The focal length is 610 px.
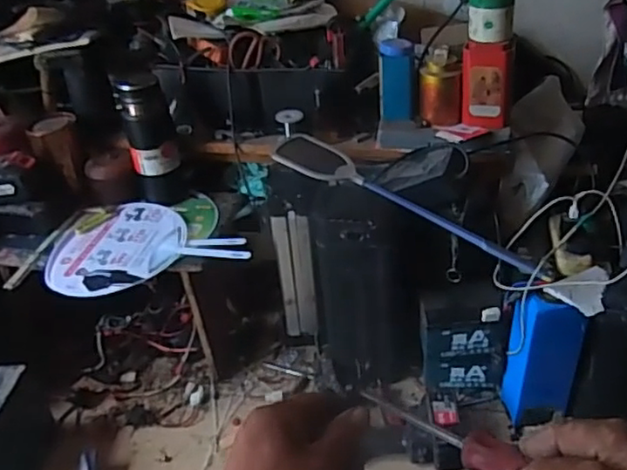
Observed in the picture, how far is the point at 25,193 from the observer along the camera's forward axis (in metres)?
1.098

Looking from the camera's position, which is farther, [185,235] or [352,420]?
[185,235]

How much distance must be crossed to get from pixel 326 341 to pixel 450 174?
1.328 ft

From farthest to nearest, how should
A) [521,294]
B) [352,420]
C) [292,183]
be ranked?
[292,183] > [521,294] > [352,420]

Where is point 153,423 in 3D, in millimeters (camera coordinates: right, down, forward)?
(-275, 328, 1146)

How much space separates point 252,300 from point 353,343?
0.918 feet

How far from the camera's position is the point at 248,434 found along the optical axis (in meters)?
0.395

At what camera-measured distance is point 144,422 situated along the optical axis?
1.147 metres

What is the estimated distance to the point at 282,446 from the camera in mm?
387

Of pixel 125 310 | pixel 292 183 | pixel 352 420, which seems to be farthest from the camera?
pixel 125 310

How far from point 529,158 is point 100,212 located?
785 mm

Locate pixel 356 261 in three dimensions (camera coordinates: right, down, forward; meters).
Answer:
(0.070, 0.041, 0.983)

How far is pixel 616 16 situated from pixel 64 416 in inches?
46.20

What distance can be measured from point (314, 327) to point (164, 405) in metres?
0.300

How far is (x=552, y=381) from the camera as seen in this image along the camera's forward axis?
98.4 cm

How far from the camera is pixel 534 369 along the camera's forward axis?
3.160 feet

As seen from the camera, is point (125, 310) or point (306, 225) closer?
point (306, 225)

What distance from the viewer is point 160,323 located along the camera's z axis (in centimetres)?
126.8

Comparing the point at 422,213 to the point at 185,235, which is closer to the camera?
the point at 422,213

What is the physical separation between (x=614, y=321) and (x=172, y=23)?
0.904 metres

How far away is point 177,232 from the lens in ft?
3.578

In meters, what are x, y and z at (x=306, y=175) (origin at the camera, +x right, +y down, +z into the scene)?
(-0.010, -0.098, 1.004)

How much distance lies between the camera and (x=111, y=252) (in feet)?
3.501
